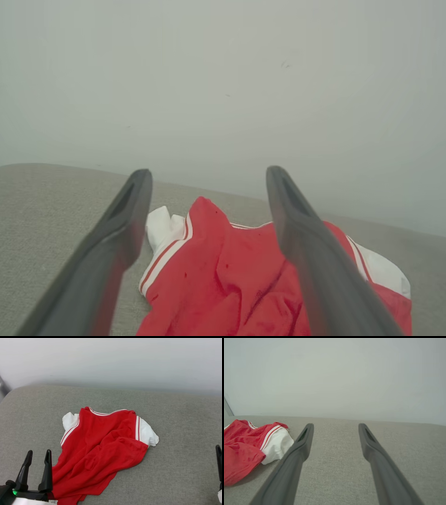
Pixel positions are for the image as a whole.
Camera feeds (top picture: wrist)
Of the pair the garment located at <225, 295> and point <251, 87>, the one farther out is point <251, 87>.
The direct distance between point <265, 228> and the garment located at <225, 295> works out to 5.4 inches.
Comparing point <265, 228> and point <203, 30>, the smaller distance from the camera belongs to point <265, 228>.
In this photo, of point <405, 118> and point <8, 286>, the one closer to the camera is point <8, 286>.
